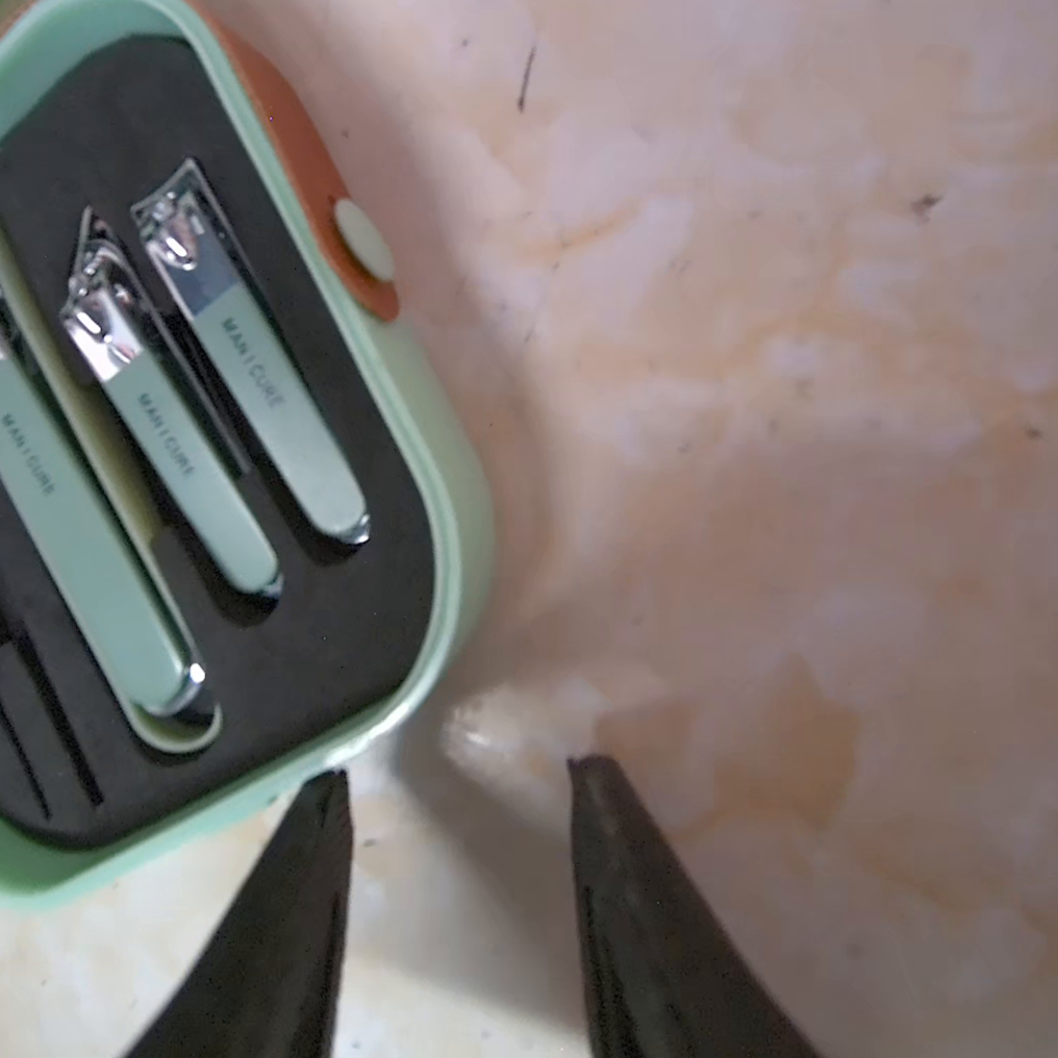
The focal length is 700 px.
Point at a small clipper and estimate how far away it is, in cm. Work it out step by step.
Location: (180, 220)
Edges: (162, 187), (337, 539)
Size in pixels = √((337 - 162)² + (539 - 187)²) = 393 px
Real size ≈ 5.5 cm
Distance from the camera = focal length · real size / size in pixels = 700 · 5.5 / 393 = 9.8 cm
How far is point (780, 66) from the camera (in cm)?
9.0
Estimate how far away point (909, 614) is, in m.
0.088
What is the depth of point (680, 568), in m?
0.096
